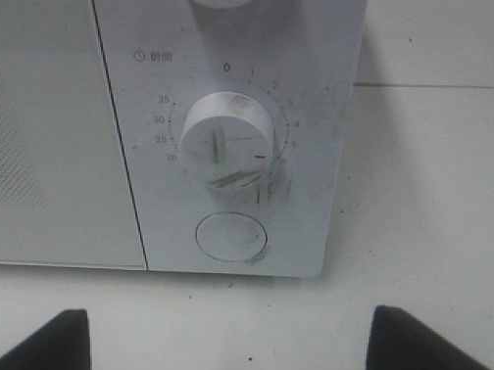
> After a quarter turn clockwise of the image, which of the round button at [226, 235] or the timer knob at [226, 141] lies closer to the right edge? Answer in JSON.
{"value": "the timer knob"}
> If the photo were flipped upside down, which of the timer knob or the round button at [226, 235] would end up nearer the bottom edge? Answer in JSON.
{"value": "the timer knob"}
